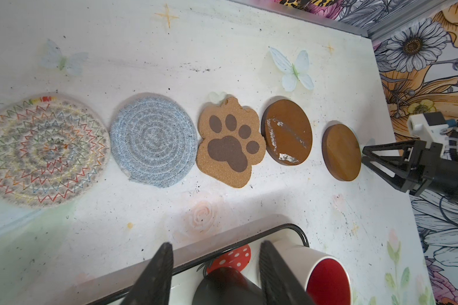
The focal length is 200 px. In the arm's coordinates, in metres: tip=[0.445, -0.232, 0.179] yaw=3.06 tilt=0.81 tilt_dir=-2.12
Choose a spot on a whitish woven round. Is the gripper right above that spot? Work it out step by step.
Whitish woven round: pixel (41, 156)
Spot straight below the gripper: (156, 218)
Error right in the picture ~ -0.116 m
Error up in the picture ~ 0.061 m
Picture right, in the arm's axes = (cos(yaw), sin(yaw)) = (cos(3.06), sin(3.06)) = (-0.997, 0.082)
Picture up, in the arm's axes = (-sin(yaw), cos(yaw)) = (-0.082, -0.997)
Move = error right * picture right + error up * picture up = -0.116 * (-0.997, 0.082) + 0.061 * (-0.082, -0.997) = (0.111, -0.070) m
Goal = tip + move = (0.445, -0.232) + (0.111, -0.070) = (0.556, -0.302) m
Distance to move = sqrt(0.111**2 + (-0.070)**2) = 0.131 m
Lined up (within 0.02 m)? 0.131 >= 0.02, so no
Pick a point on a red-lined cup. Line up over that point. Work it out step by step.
Red-lined cup: pixel (319, 272)
Spot straight below the gripper: (156, 218)
Error right in the picture ~ 0.205 m
Error up in the picture ~ -0.068 m
Picture right, in the arm's axes = (cos(yaw), sin(yaw)) = (cos(3.06), sin(3.06)) = (-0.997, 0.082)
Picture up, in the arm's axes = (-sin(yaw), cos(yaw)) = (-0.082, -0.997)
Move = error right * picture right + error up * picture up = 0.205 * (-0.997, 0.082) + (-0.068) * (-0.082, -0.997) = (-0.199, 0.085) m
Goal = tip + move = (0.445, -0.232) + (-0.199, 0.085) = (0.246, -0.147) m
Distance to move = sqrt((-0.199)**2 + 0.085**2) = 0.216 m
Lined up before moving (within 0.02 m)? 0.216 >= 0.02, so no
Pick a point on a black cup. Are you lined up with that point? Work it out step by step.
Black cup: pixel (227, 298)
Spot straight below the gripper: (156, 218)
Error right in the picture ~ 0.068 m
Error up in the picture ~ -0.071 m
Picture right, in the arm's axes = (cos(yaw), sin(yaw)) = (cos(3.06), sin(3.06)) = (-0.997, 0.082)
Picture up, in the arm's axes = (-sin(yaw), cos(yaw)) = (-0.082, -0.997)
Move = error right * picture right + error up * picture up = 0.068 * (-0.997, 0.082) + (-0.071) * (-0.082, -0.997) = (-0.062, 0.076) m
Goal = tip + move = (0.445, -0.232) + (-0.062, 0.076) = (0.383, -0.156) m
Distance to move = sqrt((-0.062)**2 + 0.076**2) = 0.098 m
Lined up (within 0.02 m)? 0.098 >= 0.02, so no
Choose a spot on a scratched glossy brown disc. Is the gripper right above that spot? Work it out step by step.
Scratched glossy brown disc: pixel (341, 147)
Spot straight below the gripper: (156, 218)
Error right in the picture ~ 0.350 m
Error up in the picture ~ 0.111 m
Picture right, in the arm's axes = (cos(yaw), sin(yaw)) = (cos(3.06), sin(3.06)) = (-0.997, 0.082)
Picture up, in the arm's axes = (-sin(yaw), cos(yaw)) = (-0.082, -0.997)
Move = error right * picture right + error up * picture up = 0.350 * (-0.997, 0.082) + 0.111 * (-0.082, -0.997) = (-0.358, -0.082) m
Goal = tip + move = (0.445, -0.232) + (-0.358, -0.082) = (0.087, -0.314) m
Distance to move = sqrt((-0.358)**2 + (-0.082)**2) = 0.367 m
Lined up (within 0.02 m)? 0.367 >= 0.02, so no
